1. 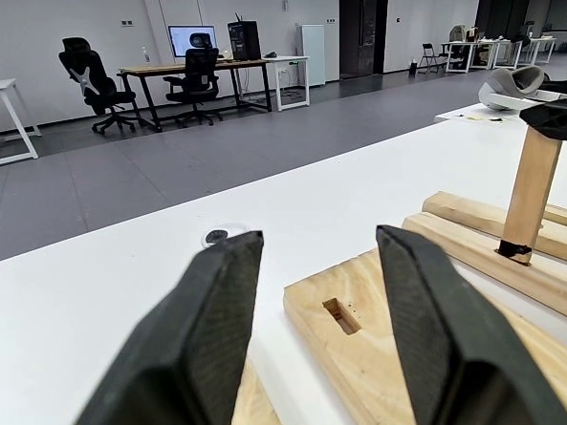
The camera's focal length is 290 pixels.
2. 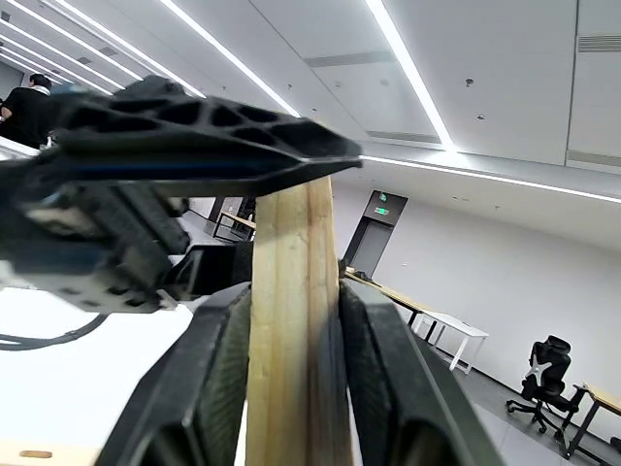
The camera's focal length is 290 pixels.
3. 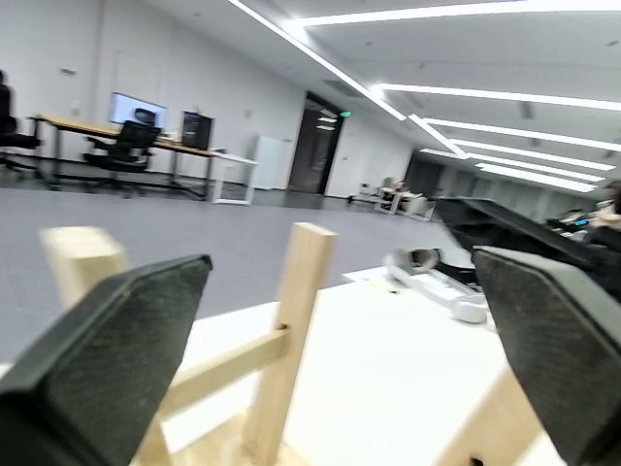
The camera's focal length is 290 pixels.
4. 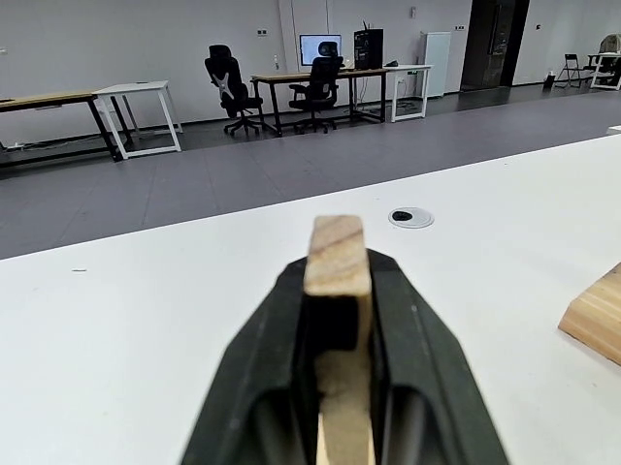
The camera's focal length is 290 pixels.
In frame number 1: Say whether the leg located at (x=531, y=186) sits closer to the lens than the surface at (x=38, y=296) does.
Yes.
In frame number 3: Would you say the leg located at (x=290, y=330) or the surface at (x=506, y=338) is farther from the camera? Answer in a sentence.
The leg located at (x=290, y=330) is deeper.
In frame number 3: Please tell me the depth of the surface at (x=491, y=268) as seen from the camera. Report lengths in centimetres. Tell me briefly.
Somewhere near 8.5 cm.
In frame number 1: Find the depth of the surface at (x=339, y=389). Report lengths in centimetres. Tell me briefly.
Roughly 17.2 cm from the viewpoint.
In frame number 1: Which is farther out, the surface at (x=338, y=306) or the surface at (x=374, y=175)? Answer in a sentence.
The surface at (x=374, y=175) is deeper.
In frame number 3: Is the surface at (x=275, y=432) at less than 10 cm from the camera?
No.
